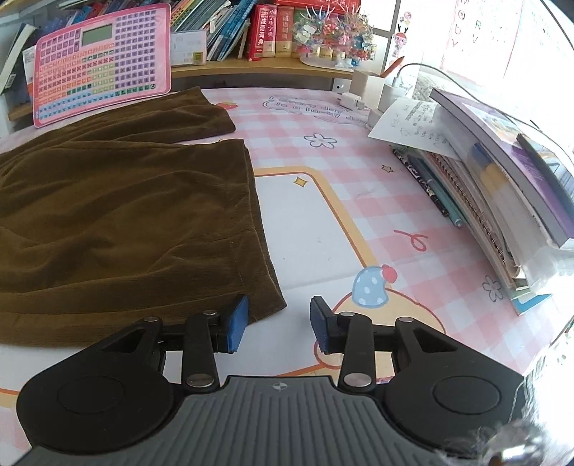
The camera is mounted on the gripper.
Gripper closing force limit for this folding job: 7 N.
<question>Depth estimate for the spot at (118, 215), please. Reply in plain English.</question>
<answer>19.2 centimetres.</answer>
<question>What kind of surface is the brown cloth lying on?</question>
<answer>It is lying on a tabletop with a pink checked and white cartoon-style pattern.</answer>
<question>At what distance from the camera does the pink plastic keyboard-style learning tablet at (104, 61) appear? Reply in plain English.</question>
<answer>About 35.0 centimetres.</answer>
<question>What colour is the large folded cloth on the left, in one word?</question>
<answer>Brown</answer>
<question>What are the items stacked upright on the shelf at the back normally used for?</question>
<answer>Reading</answer>
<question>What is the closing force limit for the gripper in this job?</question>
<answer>7 N</answer>
